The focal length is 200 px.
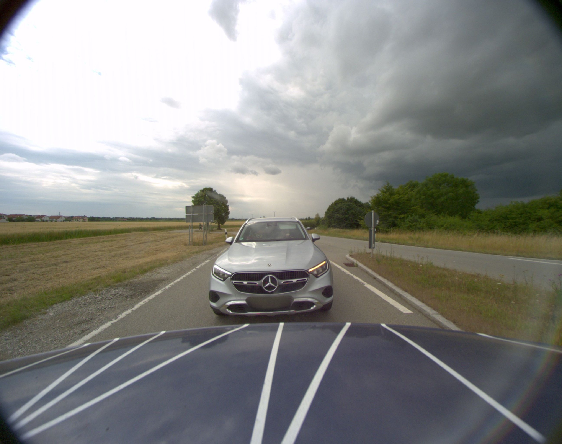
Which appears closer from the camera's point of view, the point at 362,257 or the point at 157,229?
the point at 362,257

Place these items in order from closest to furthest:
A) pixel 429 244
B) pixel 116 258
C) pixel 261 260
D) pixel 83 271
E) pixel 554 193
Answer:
pixel 261 260, pixel 83 271, pixel 116 258, pixel 429 244, pixel 554 193

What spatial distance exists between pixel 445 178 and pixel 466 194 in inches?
122

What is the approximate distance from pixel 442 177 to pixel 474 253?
1953 centimetres

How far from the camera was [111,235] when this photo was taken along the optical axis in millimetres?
25083

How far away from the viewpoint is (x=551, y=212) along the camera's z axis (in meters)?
15.5

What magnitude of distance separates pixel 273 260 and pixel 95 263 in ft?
33.3

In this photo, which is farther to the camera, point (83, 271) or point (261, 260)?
point (83, 271)

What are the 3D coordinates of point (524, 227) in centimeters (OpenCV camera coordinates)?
(2004, 24, 1630)

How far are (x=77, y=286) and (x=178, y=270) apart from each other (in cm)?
255

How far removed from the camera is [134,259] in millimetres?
9859

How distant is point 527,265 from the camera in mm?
7292

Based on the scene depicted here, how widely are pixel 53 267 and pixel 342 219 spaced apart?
130 ft

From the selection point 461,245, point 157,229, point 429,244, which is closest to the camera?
point 461,245

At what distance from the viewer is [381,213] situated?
25363mm

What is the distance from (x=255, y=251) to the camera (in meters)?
3.71

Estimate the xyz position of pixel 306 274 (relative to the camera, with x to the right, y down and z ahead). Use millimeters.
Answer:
(337, 685, 2710)

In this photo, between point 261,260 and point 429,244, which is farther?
point 429,244

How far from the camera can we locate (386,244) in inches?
582

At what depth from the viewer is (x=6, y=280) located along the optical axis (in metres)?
6.37

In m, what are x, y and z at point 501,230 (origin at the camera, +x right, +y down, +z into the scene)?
(19.18, 0.57, 17.26)

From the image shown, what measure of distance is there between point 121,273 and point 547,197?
32.4 metres

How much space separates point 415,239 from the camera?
15.7 meters
